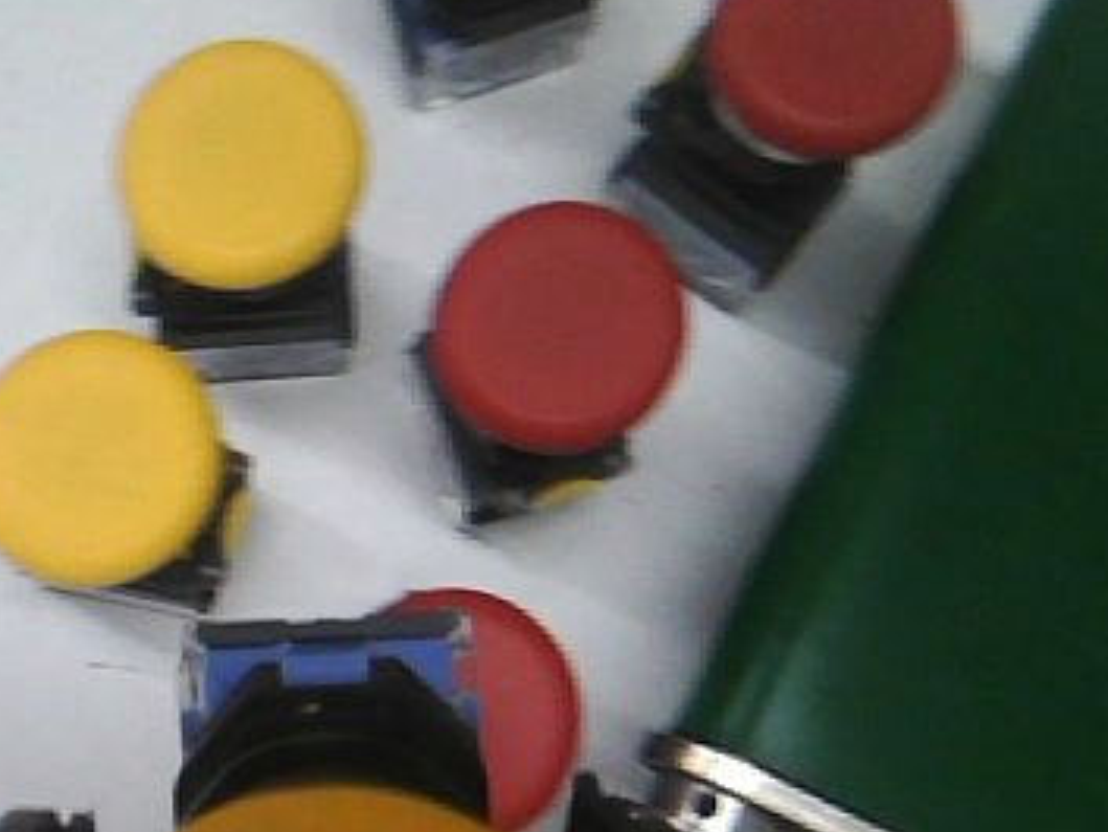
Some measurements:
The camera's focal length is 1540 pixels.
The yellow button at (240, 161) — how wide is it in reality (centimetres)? ~3.6 cm
